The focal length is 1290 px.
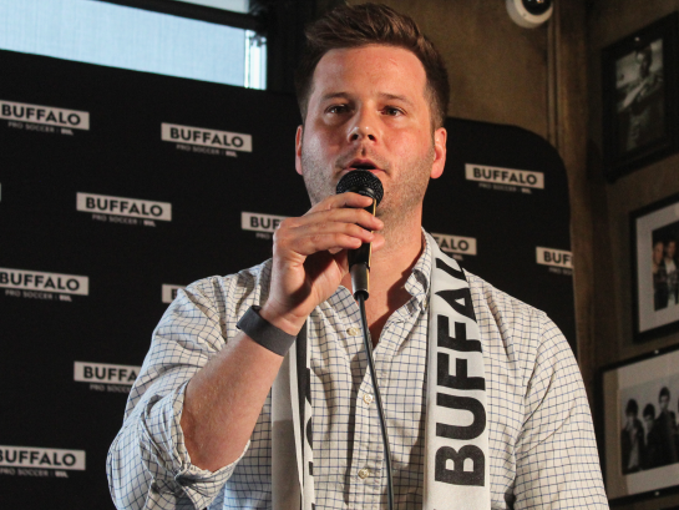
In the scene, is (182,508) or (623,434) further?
(623,434)

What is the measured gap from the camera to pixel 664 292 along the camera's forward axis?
4.52 meters

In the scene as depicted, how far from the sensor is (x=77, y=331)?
403cm

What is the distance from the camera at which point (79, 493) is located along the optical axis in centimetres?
390

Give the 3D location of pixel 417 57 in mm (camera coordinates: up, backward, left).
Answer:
(359, -2340, -143)

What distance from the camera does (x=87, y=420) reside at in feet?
13.0

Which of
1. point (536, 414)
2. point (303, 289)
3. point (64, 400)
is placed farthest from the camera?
point (64, 400)

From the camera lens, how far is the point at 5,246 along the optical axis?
4.01 meters

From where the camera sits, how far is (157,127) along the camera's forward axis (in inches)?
169

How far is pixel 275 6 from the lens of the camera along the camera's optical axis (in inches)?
201

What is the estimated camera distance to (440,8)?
16.6 ft

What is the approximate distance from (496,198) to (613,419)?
0.91 metres

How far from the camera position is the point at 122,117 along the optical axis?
14.0 ft

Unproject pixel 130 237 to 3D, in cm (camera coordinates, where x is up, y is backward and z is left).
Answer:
(6, -417, 67)

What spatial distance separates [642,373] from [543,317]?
7.88 ft

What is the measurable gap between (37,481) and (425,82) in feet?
6.91

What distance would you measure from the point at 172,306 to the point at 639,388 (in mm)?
2805

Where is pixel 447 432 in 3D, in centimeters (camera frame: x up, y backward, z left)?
(-28, -201, -17)

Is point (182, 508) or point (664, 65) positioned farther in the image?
point (664, 65)

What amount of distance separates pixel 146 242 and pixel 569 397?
7.51 ft

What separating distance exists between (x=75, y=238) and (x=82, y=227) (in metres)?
0.04

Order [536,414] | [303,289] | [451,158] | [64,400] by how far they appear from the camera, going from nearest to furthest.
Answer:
[303,289], [536,414], [64,400], [451,158]
